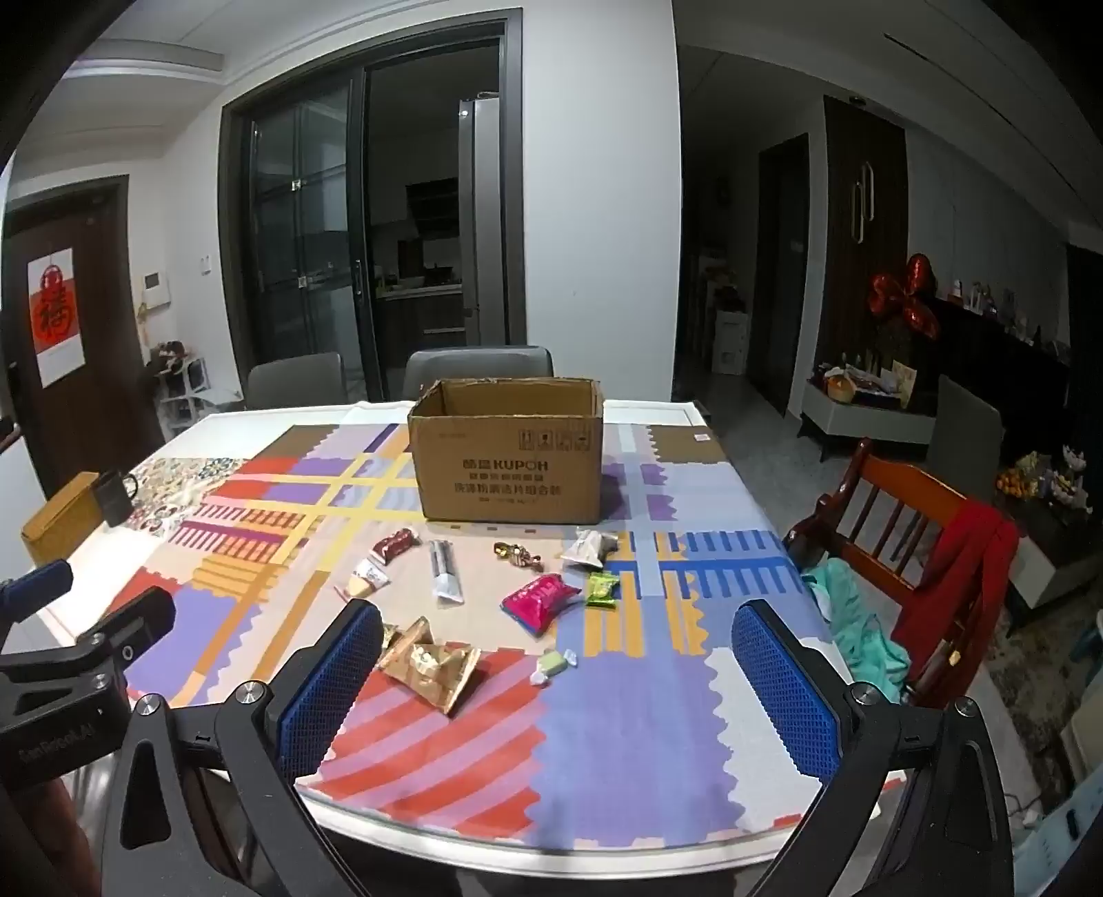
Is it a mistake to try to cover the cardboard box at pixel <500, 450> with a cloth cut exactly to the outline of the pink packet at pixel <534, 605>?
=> Yes
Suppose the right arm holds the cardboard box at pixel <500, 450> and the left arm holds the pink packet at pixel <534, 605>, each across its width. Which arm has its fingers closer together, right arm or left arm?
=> Left arm
